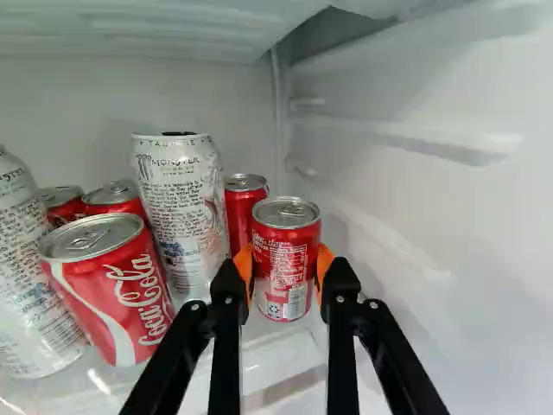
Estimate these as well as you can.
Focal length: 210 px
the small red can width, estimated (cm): 5.0
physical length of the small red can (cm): 10.9
